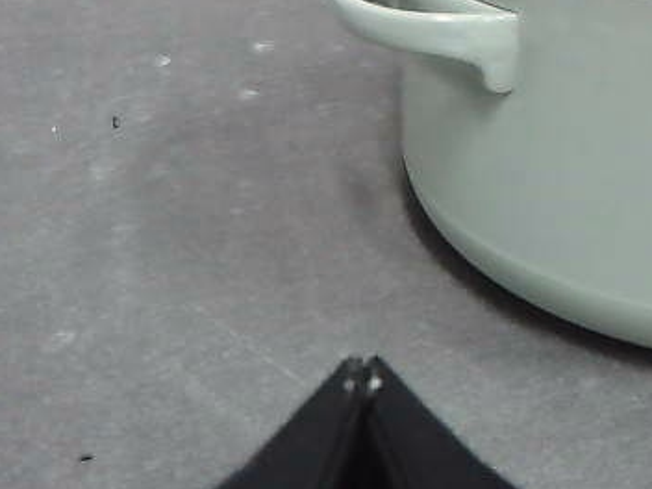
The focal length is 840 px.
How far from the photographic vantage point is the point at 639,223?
244 mm

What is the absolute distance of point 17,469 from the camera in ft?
0.91

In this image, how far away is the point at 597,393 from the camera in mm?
280

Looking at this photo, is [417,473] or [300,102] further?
[300,102]

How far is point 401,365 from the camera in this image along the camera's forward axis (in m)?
0.30

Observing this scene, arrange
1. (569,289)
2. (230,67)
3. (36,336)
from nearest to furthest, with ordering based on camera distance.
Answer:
(569,289) → (36,336) → (230,67)

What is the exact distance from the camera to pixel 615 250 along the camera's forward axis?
0.25 metres

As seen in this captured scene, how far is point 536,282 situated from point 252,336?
0.11 metres

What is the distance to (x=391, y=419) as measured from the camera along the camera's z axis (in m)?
0.11

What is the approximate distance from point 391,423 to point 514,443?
0.567ft

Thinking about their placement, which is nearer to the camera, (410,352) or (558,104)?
(558,104)

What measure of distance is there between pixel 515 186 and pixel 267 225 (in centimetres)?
14.3

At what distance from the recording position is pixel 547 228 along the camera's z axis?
0.871 ft

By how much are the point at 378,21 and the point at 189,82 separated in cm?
28.9

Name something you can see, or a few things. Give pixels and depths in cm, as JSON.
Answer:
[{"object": "pot", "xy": [647, 178], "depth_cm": 23.4}]

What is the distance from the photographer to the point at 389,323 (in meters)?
0.32

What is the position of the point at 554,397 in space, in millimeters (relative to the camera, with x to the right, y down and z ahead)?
(76, 51, 280)

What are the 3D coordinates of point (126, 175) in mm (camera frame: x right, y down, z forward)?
(-100, -35, 429)
